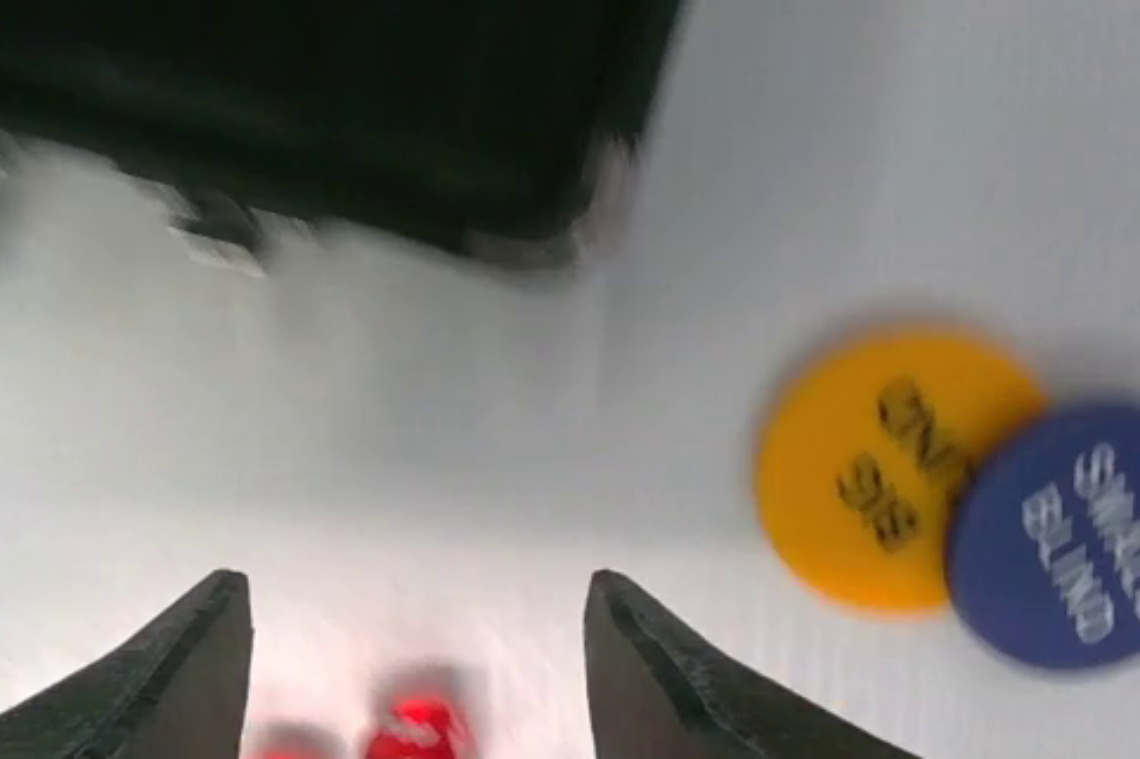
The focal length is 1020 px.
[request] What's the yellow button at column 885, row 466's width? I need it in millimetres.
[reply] 33 mm.
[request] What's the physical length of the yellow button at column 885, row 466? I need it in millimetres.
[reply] 48 mm.
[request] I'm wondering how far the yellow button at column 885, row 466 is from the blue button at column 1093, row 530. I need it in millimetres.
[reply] 34 mm.
